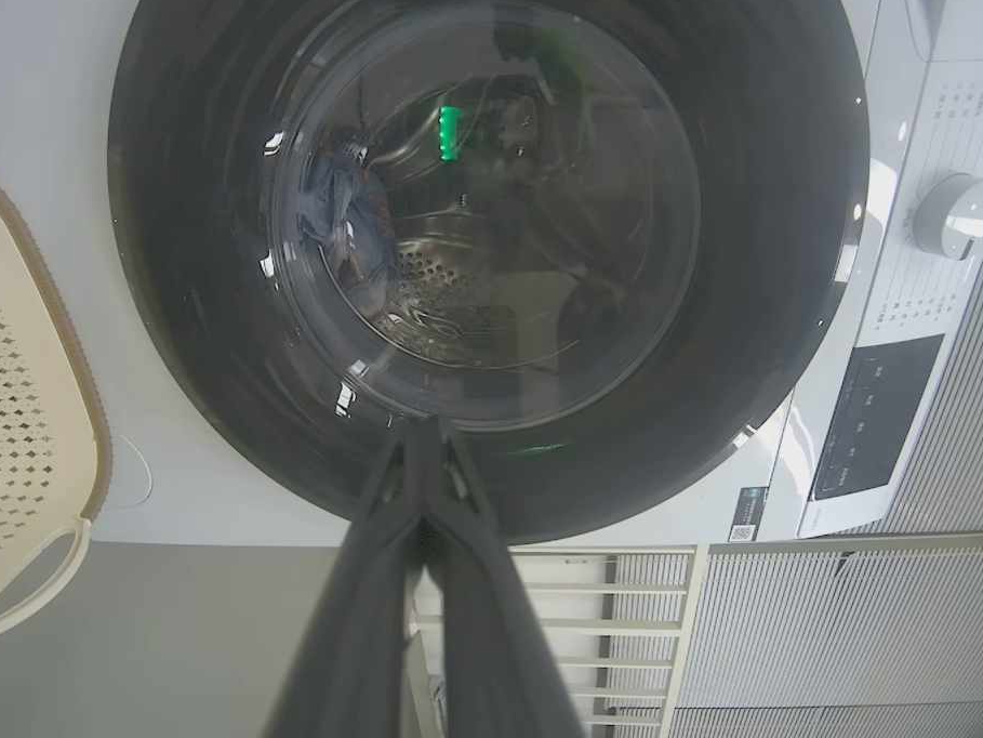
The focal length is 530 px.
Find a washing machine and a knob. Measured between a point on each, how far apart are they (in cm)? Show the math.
Washing machine: pixel (574, 206), depth ≈ 36.8 cm
Knob: pixel (964, 209), depth ≈ 34.1 cm
Gap across the image ≈ 26.0 cm
Depth gap = 36.8 - 34.1 = 2.7 cm
Straight-line distance = √(gap across the image² + depth gap²) = √(26.0² + 2.7²) = 26.1 cm
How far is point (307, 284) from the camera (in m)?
0.414
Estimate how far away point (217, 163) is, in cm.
34.0
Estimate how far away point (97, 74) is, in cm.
34.2
